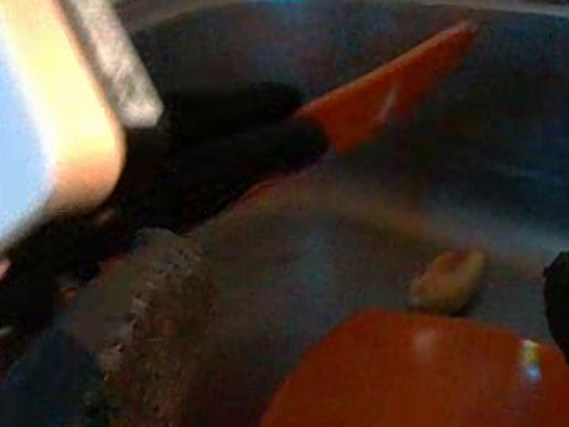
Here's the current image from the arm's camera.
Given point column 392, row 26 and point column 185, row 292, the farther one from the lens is point column 392, row 26.
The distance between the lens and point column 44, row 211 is 0.081 m.
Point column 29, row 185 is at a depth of 0.081 m.
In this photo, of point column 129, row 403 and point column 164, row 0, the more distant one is point column 164, row 0.
